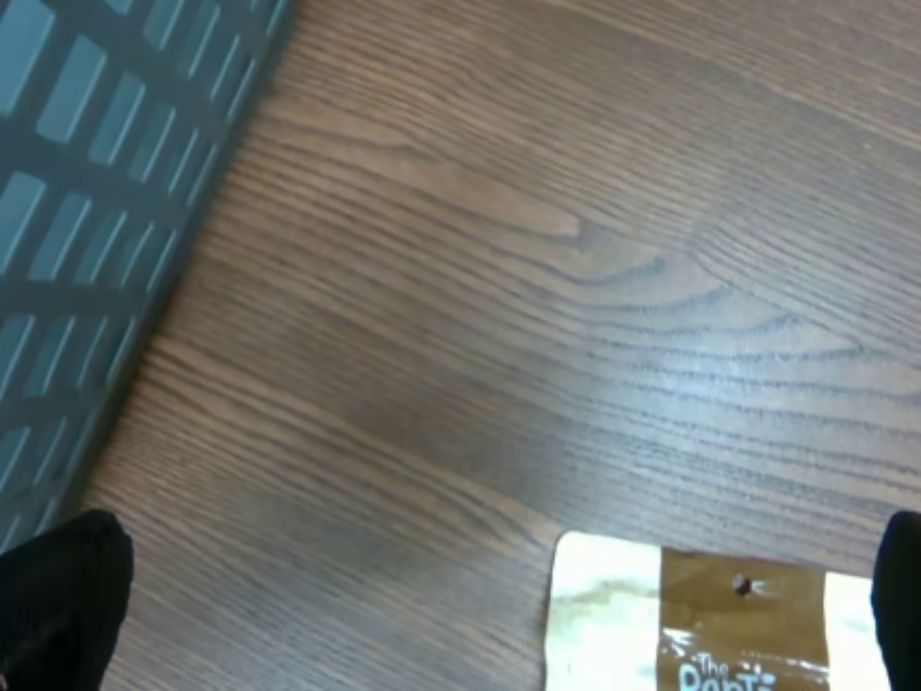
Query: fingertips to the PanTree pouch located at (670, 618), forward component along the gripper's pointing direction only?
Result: 126mm
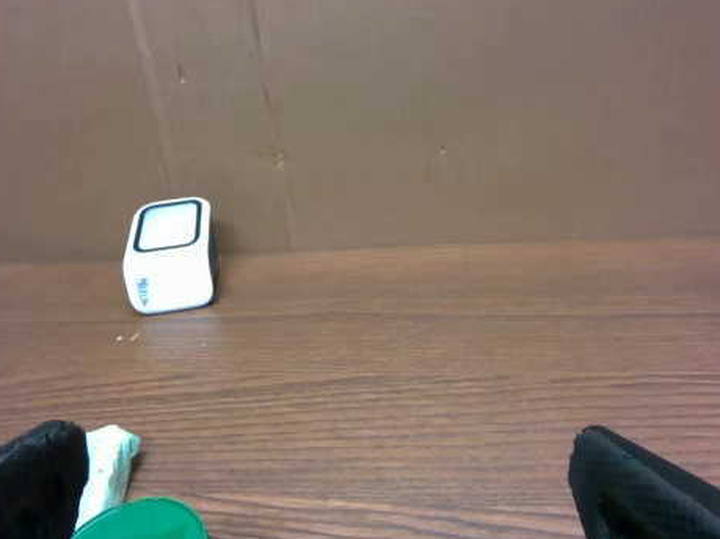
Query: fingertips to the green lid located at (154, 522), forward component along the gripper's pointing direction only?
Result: 70mm
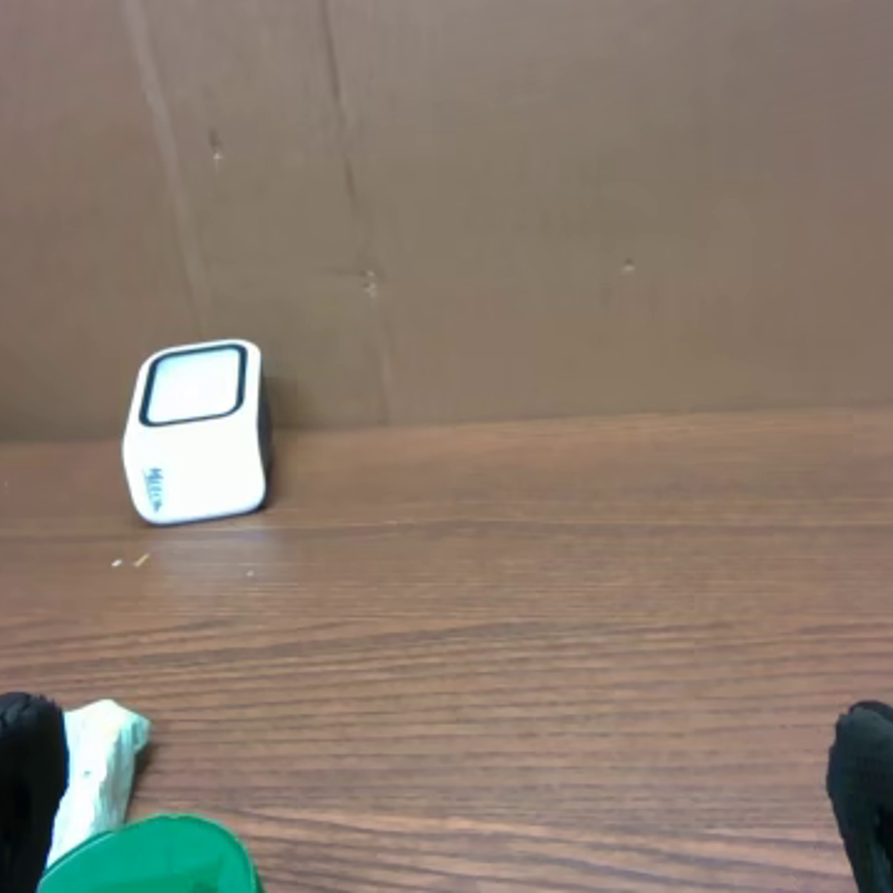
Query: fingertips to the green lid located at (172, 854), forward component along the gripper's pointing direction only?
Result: 70mm
